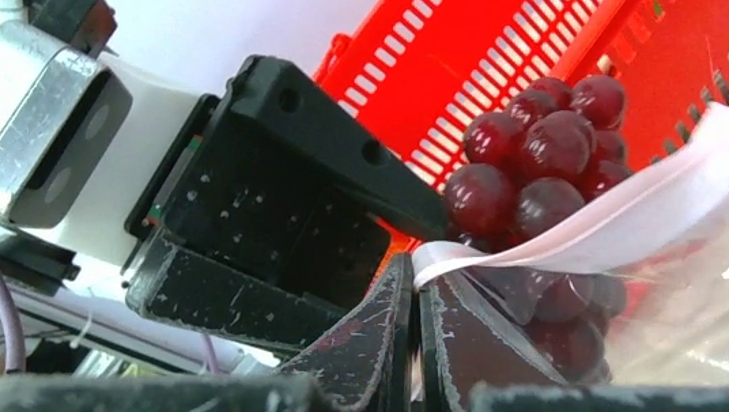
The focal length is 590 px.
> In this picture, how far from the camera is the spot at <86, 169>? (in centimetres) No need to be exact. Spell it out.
Sixteen centimetres
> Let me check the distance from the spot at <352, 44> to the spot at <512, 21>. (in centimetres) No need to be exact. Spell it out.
Eighteen centimetres
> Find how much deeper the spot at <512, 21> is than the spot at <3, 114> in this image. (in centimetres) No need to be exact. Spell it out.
Forty-eight centimetres
